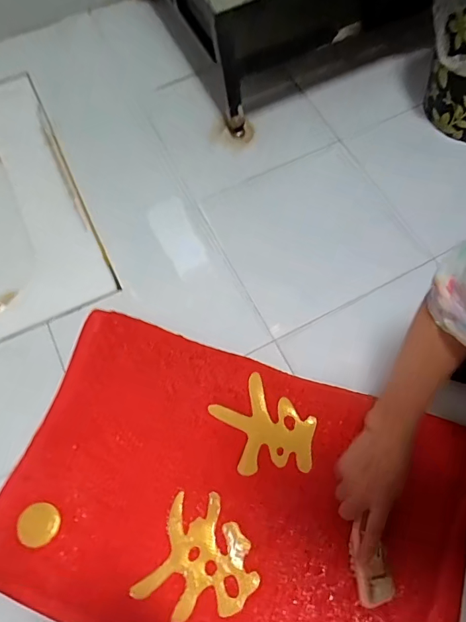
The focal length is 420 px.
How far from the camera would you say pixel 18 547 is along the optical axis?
547mm

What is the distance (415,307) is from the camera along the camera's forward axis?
641mm

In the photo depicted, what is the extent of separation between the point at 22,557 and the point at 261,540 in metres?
0.295

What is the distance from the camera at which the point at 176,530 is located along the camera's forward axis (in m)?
0.533

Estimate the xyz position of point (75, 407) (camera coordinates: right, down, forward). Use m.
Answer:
(-0.213, 0.137, 0.613)

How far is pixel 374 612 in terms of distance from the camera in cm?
44.7

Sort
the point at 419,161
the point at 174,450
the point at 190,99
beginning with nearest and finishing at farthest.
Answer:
the point at 174,450, the point at 419,161, the point at 190,99

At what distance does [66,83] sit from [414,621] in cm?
107.1

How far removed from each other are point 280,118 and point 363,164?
7.20 inches

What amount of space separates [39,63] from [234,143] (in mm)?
438

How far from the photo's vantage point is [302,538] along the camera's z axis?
49.7cm

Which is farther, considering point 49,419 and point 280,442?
point 49,419

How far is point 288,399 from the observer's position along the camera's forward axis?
55.2 cm

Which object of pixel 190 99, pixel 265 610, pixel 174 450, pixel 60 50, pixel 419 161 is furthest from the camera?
pixel 60 50

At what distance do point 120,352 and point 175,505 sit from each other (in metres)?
0.221

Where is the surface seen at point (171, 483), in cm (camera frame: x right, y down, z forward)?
(-7.8, 22.9, 55.8)

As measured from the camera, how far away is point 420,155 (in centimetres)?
75.6

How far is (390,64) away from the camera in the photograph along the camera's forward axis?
809mm

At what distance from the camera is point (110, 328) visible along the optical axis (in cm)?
63.5

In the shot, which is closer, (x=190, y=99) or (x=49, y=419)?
(x=49, y=419)

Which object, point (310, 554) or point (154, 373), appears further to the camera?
point (154, 373)

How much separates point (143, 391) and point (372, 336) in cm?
35.7

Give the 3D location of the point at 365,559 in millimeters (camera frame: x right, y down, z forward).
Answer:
(151, 283, 443)
